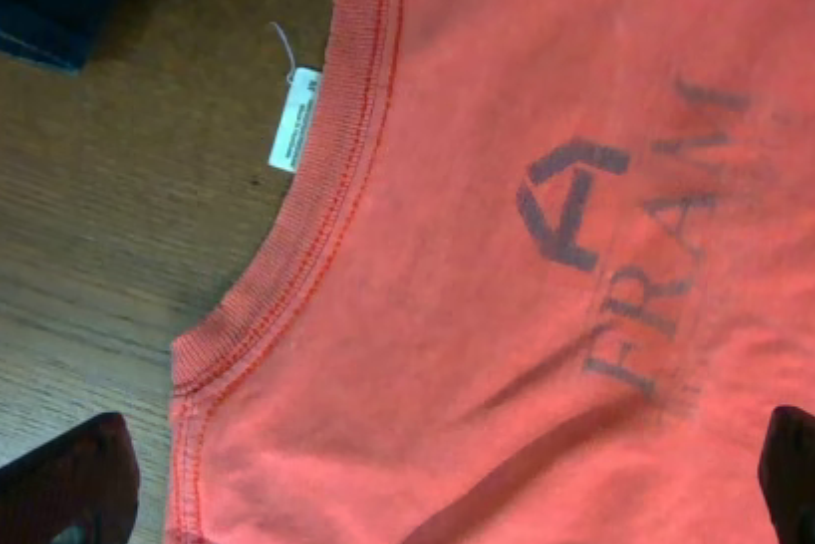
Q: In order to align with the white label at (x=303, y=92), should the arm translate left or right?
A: left
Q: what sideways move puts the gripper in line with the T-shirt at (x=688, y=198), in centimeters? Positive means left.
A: -7.1
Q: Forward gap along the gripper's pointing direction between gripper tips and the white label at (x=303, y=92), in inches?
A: 5.1
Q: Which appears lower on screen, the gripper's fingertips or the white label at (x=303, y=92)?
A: the gripper's fingertips
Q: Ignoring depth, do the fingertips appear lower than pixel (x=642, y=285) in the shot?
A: yes
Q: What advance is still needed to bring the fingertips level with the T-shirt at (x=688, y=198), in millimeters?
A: 105
